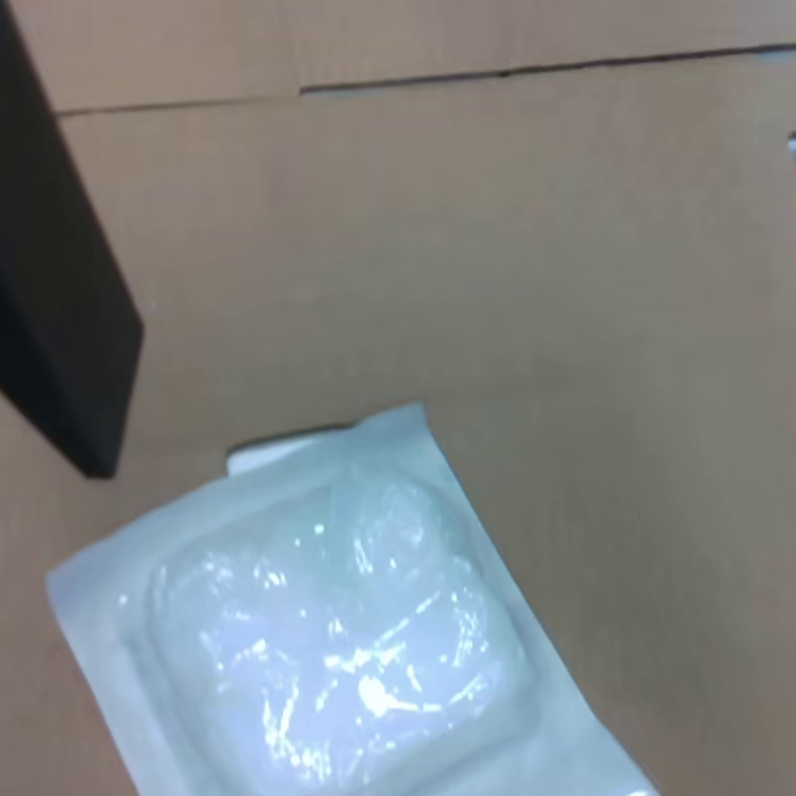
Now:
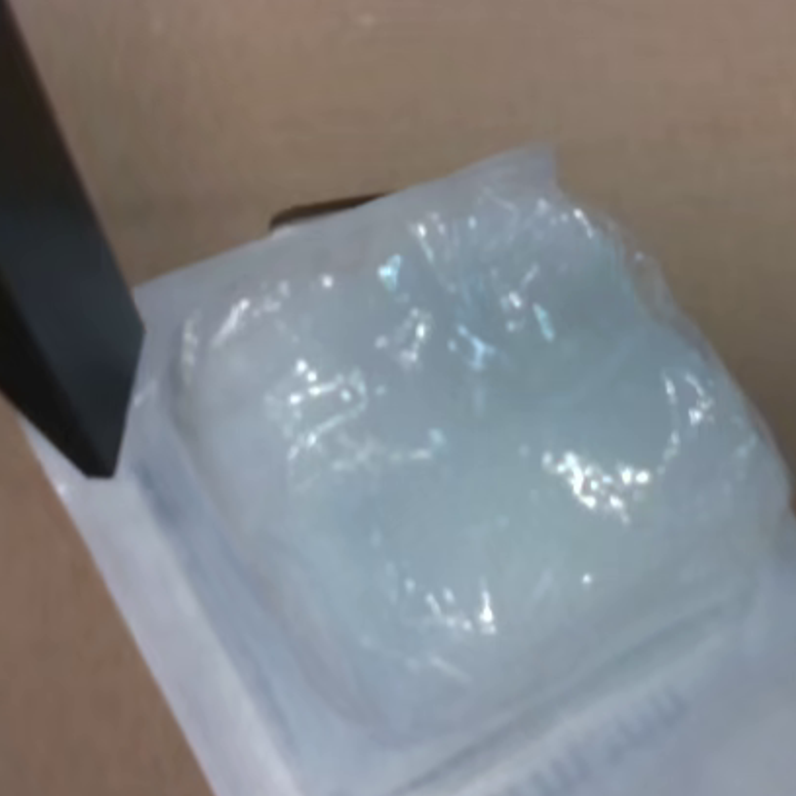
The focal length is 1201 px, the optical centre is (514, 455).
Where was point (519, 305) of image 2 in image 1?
[367, 559]
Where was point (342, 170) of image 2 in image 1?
[278, 415]
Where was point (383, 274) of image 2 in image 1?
[288, 534]
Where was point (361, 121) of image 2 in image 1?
[294, 377]
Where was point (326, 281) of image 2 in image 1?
[251, 539]
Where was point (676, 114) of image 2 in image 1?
[521, 367]
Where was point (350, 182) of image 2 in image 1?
[283, 424]
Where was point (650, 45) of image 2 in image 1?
[508, 312]
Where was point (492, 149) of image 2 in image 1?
[386, 397]
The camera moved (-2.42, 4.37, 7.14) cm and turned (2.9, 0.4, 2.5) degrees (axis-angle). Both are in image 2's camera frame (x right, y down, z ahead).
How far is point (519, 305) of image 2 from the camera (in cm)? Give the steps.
In image 1: (367, 559)
Lens distortion: small
Corrected for the turn = (367, 559) rotated by (-2.9, -0.4, -2.5) degrees = (364, 627)
Shift in y = 627 - 305 = 322 px
Pixels from centre = 627 - 455 = 172 px
Depth = (focal length * move down - pixels from centre * move ahead) / shift = (1201 * 4.37 - 172 * 7.14) / 322 = (5248.37 - 1228.08) / 322 = 4020.29 / 322 = 12.5 cm
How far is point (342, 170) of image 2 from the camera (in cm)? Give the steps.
In image 1: (278, 415)
Lens distortion: small
Corrected for the turn = (278, 415) rotated by (-2.9, -0.4, -2.5) degrees = (269, 486)
Shift in y = 486 - 170 = 316 px
Pixels from centre = 486 - 455 = 31 px
Depth = (focal length * move down - pixels from centre * move ahead) / shift = (1201 * 4.37 - 31 * 7.14) / 316 = (5248.37 - 221.34) / 316 = 5027.03 / 316 = 15.9 cm
